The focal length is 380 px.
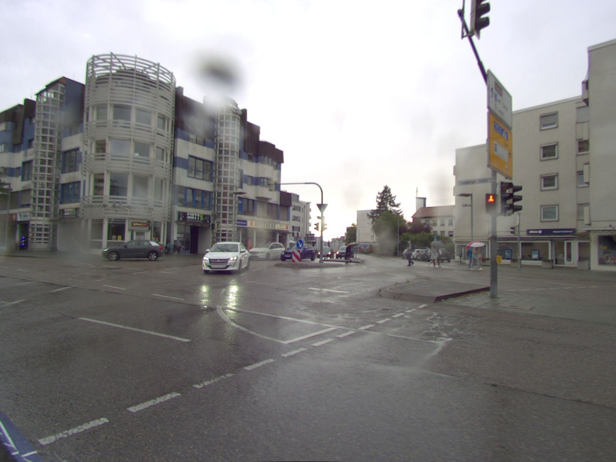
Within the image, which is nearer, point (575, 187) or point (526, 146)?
point (575, 187)

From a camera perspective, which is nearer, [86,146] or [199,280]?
[199,280]

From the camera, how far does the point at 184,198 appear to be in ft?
133

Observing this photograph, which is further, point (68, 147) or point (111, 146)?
point (68, 147)

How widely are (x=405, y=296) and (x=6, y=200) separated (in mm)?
44885

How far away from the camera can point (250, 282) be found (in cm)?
1490

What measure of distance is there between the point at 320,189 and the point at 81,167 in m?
26.0

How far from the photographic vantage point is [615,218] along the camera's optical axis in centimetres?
2442

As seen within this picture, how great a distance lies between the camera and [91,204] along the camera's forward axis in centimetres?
3414

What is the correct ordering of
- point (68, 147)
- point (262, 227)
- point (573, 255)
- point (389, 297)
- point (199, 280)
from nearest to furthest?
point (389, 297), point (199, 280), point (573, 255), point (68, 147), point (262, 227)

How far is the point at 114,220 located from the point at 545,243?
38.7 m

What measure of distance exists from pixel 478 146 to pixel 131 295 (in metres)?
48.2

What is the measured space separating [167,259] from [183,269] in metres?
7.56

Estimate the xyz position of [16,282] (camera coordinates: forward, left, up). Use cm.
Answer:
(1317, 1010, -174)

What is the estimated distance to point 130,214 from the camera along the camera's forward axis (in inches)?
1326

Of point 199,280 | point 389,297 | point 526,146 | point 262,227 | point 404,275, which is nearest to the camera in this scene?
point 389,297

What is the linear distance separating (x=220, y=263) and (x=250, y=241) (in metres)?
42.2

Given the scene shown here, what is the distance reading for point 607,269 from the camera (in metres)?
24.6

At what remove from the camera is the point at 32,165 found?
44996 mm

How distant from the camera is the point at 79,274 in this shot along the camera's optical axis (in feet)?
56.0

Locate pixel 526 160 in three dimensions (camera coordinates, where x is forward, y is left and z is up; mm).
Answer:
(36511, -20600, 6439)

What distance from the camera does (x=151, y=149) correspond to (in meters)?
35.5

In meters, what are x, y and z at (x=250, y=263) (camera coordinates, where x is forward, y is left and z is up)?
(20.54, 3.11, -1.68)
